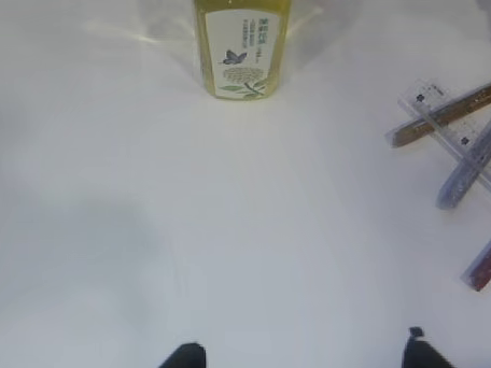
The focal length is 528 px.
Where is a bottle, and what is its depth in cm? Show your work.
Location: (242, 50)
Edges: (199, 50), (283, 50)
Apparent size = 283 - 199 = 84 px
Real size: about 5.7 cm
Distance from the camera = focal length * real size / apparent size = 528 * 5.7 / 84 = 35.8 cm
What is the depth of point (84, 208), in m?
0.40
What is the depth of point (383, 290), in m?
0.42
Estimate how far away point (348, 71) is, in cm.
44.3
